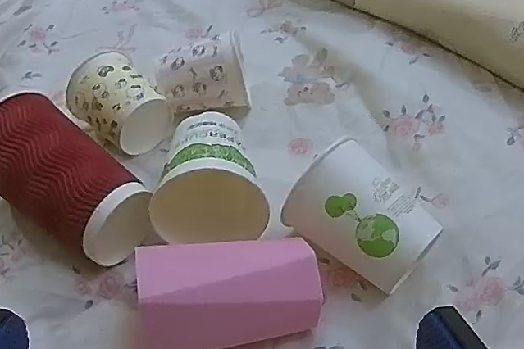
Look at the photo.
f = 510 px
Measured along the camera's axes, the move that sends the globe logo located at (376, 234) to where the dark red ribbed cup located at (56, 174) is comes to 19cm to the left, 3cm up and 5cm forward.
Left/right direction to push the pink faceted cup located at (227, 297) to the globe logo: right.
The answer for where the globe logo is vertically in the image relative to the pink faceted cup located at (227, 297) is up.
